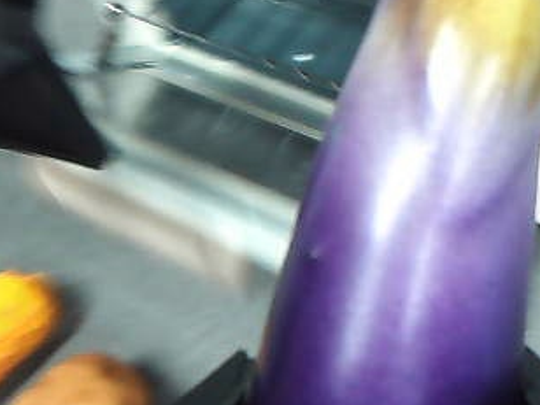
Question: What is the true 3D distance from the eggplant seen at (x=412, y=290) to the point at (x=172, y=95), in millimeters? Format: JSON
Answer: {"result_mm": 500}

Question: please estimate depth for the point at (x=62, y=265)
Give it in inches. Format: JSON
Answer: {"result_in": 19.7}

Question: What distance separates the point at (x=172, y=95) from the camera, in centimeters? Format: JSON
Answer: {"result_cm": 57.2}

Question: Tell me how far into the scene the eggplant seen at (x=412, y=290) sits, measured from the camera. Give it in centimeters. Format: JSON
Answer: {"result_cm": 8.6}

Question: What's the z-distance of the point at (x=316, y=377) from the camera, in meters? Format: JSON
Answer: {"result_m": 0.090}

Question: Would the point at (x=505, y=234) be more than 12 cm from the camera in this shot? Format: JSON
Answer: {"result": false}

